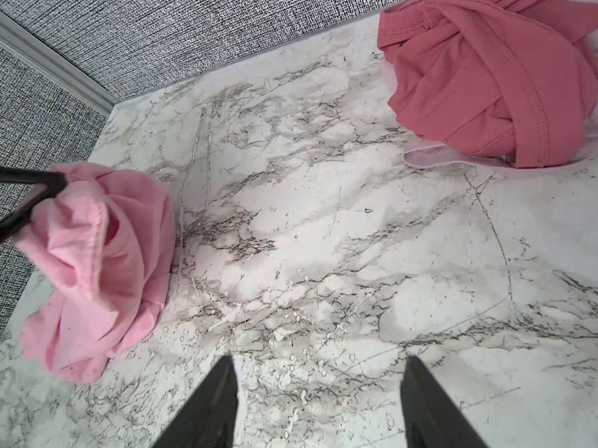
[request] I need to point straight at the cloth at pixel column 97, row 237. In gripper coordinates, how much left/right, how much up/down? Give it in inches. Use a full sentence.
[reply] It's 7.8 inches left and 3.1 inches down in the gripper's frame.
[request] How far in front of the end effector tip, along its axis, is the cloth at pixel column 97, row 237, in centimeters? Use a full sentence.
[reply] In the gripper's forward direction, the gap from the tips to the cloth at pixel column 97, row 237 measures 18.4 centimeters.
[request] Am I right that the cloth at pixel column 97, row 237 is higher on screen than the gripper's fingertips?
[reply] Yes.
